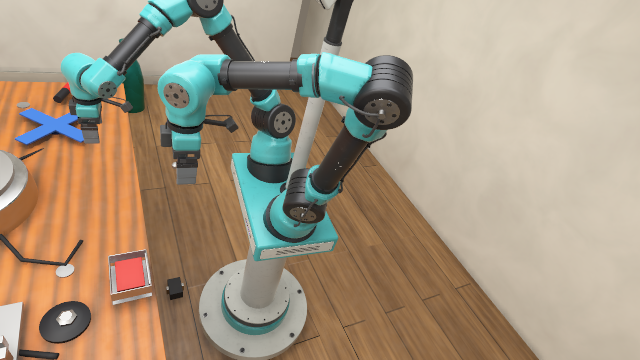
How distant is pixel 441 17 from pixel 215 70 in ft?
7.083

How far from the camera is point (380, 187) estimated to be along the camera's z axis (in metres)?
2.906

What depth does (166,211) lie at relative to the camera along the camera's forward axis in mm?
2193

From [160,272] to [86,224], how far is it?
2.628ft

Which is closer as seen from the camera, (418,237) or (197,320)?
(197,320)

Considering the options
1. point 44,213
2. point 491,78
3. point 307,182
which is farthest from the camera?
point 491,78

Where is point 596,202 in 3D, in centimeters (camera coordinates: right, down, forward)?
(131.5, 10.7, 173.4)

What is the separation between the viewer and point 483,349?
6.652 feet

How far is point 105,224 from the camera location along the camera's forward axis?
3.883ft

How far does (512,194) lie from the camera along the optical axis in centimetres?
210.6

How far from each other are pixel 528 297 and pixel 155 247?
6.937 feet

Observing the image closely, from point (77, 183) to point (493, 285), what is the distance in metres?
2.274

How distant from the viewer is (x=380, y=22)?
296.2 centimetres

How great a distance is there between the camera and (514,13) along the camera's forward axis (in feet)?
6.517

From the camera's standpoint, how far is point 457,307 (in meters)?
2.201

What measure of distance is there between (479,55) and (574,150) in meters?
0.785

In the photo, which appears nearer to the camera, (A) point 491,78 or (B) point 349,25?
(A) point 491,78

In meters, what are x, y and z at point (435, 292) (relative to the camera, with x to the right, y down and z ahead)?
(0.711, 0.693, 2.245)

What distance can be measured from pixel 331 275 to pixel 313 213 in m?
1.200

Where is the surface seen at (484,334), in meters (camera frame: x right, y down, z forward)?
(0.949, 0.891, 2.104)

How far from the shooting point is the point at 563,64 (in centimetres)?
179.8

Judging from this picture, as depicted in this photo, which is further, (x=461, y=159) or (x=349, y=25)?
(x=349, y=25)

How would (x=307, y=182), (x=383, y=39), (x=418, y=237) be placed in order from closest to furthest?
(x=307, y=182) < (x=418, y=237) < (x=383, y=39)
